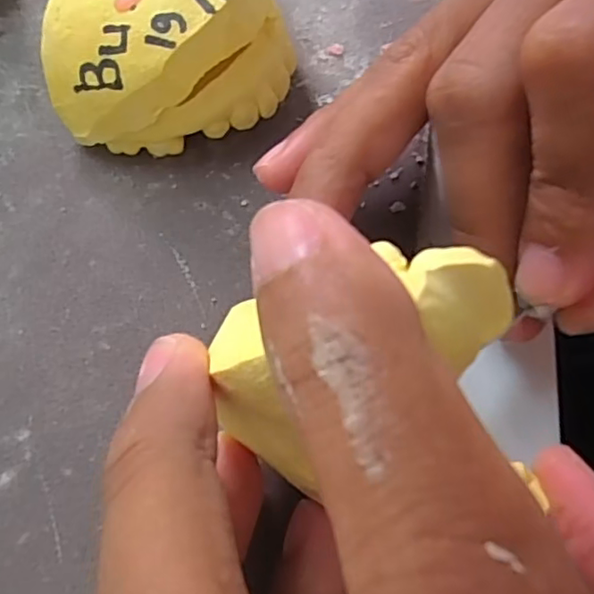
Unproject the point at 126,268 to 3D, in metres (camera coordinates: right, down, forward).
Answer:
(-0.041, -0.007, 0.140)

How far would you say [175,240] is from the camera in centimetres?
14.3

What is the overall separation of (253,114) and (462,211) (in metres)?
0.06

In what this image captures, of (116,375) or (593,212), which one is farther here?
(116,375)

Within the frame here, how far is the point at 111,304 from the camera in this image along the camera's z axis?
13.6 centimetres

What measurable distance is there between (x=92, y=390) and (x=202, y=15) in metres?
0.09

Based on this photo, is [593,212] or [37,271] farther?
[37,271]

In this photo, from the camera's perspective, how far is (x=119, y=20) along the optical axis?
0.13 m

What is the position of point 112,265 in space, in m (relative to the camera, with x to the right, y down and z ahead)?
(-0.044, -0.008, 0.140)

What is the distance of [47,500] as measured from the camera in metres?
0.12

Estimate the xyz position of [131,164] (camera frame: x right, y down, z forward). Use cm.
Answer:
(-4.3, -3.4, 15.0)

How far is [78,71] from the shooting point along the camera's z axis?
5.18 inches

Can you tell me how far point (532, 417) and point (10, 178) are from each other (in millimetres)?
134

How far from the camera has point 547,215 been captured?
0.11 m

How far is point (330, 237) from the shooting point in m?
0.07

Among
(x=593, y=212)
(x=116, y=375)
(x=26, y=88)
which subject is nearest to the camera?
(x=593, y=212)

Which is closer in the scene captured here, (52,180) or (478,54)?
(478,54)

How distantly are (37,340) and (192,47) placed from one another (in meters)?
0.07

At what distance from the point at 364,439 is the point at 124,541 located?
0.105ft

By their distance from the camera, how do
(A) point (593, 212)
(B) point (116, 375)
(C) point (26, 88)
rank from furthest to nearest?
(C) point (26, 88), (B) point (116, 375), (A) point (593, 212)

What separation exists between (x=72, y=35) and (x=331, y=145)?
0.07 meters

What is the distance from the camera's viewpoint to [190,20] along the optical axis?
0.13 metres

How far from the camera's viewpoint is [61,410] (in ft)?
0.41
